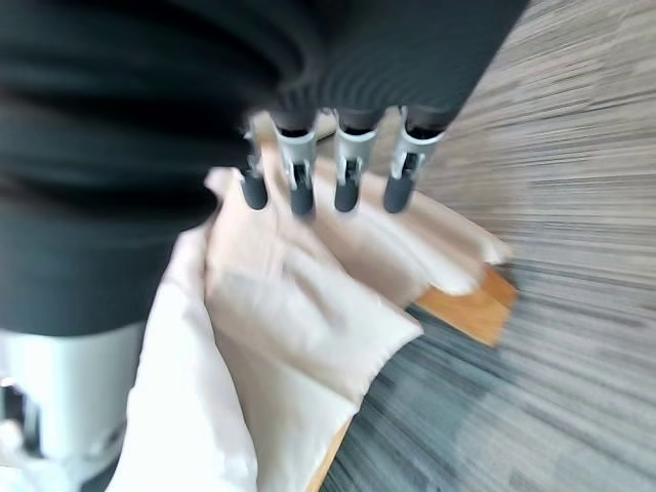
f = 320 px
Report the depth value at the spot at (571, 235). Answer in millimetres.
Around 609 millimetres.
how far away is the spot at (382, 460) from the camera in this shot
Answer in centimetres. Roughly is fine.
Around 73 centimetres.
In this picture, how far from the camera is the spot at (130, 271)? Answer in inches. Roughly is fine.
Around 3 inches.
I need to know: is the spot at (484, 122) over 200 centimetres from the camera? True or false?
False.
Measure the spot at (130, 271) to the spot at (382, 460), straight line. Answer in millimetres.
Around 807 millimetres.
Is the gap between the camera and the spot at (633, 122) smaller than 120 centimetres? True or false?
True.
